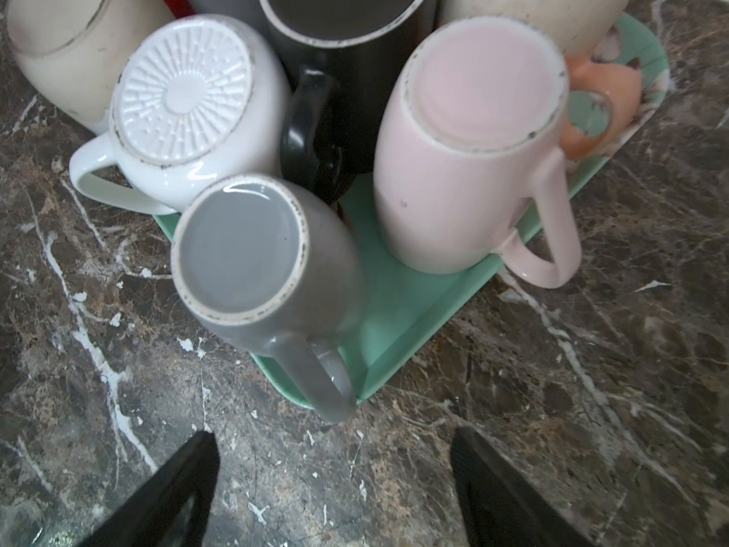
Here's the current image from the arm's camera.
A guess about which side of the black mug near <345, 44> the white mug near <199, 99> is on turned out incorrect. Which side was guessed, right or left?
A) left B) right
B) right
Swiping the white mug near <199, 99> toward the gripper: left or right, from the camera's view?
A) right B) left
A) right
